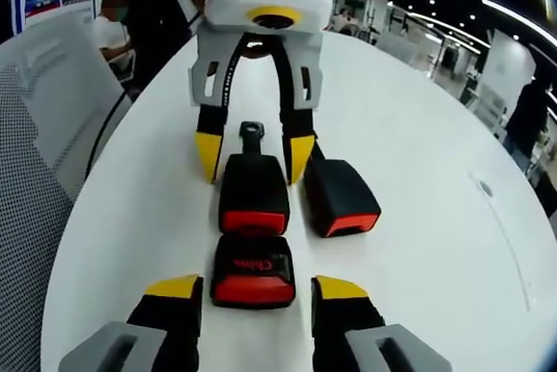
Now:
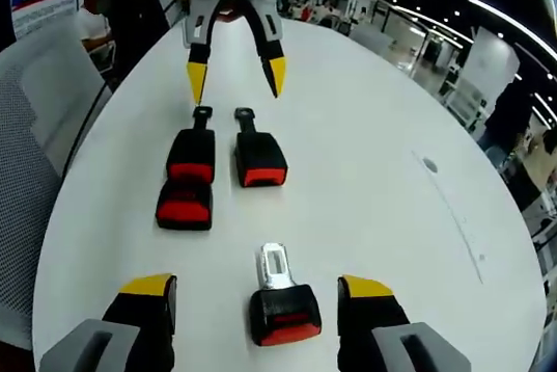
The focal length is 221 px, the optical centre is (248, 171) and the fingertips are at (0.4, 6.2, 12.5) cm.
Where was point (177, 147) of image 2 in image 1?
[232, 181]
